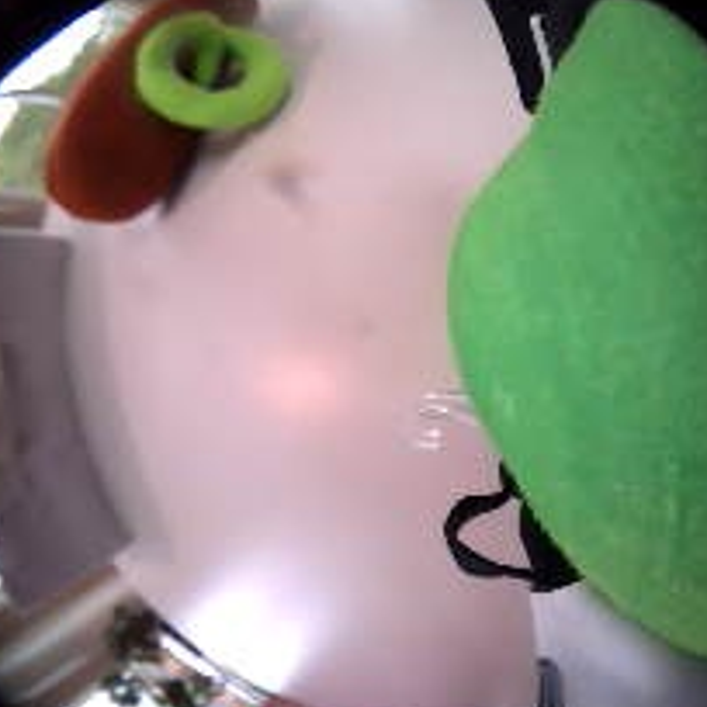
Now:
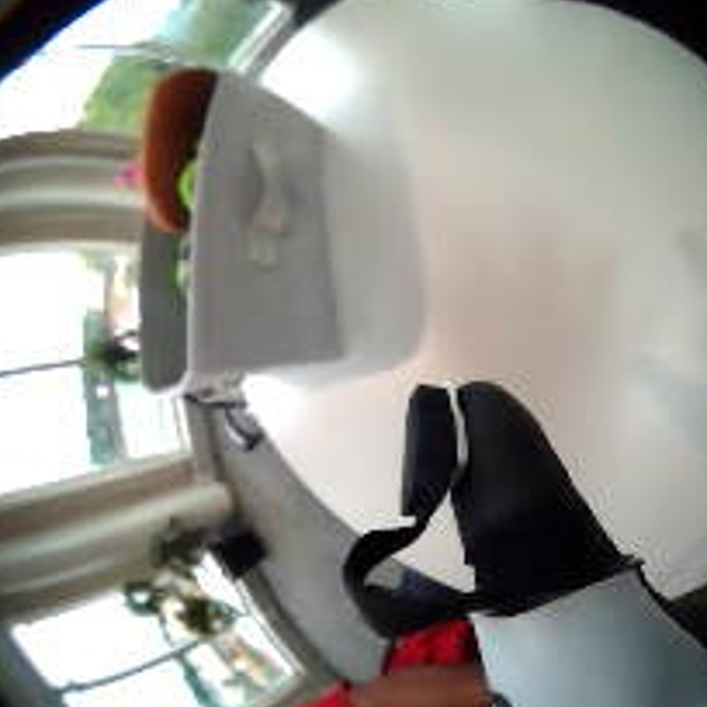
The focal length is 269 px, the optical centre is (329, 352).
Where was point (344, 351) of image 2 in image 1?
[131, 537]
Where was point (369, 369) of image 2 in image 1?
[153, 560]
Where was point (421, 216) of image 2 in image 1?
[129, 411]
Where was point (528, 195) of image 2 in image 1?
[228, 395]
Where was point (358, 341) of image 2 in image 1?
[135, 533]
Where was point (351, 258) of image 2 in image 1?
[98, 444]
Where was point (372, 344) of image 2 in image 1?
[145, 541]
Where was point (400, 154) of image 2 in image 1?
[104, 306]
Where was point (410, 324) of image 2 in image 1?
[161, 535]
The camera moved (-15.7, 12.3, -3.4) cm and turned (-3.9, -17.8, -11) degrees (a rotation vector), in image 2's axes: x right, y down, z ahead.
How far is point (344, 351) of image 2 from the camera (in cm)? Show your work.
Match in image 1: (131, 537)
Lens distortion: too large to triangulate
Depth ≈ 26.6 cm
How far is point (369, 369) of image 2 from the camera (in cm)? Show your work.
Match in image 1: (153, 560)
Lens distortion: too large to triangulate
Depth ≈ 24.9 cm
